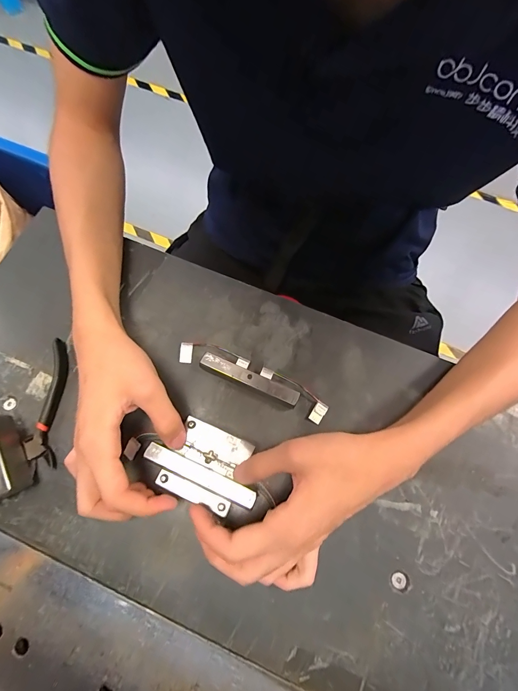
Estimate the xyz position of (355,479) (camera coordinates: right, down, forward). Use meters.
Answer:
(0.069, 0.096, 0.236)

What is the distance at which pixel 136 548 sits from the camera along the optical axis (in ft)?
0.908

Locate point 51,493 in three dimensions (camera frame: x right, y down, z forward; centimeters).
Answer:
(-18.2, 13.0, 29.0)

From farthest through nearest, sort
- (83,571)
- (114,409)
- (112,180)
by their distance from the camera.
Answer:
(112,180)
(83,571)
(114,409)

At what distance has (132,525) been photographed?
0.282m

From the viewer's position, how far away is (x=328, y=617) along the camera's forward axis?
26.2 centimetres

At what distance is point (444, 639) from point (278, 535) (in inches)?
6.80

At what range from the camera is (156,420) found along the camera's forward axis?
9.83 inches

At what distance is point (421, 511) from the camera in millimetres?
288

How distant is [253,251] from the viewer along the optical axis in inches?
18.89

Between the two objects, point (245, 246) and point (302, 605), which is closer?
point (302, 605)

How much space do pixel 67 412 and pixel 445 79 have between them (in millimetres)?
410

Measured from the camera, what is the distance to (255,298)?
352mm

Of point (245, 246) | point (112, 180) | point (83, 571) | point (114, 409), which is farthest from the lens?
point (245, 246)

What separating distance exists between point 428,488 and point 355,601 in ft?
0.363

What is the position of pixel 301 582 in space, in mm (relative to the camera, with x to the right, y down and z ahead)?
(33, 185, 258)

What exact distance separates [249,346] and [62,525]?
0.226m

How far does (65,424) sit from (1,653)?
174 mm

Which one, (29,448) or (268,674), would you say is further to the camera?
(29,448)

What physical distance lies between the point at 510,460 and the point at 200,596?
0.973 ft

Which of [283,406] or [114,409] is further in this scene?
[283,406]

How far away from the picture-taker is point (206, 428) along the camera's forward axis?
28.5 centimetres

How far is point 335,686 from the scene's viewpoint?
9.71 inches
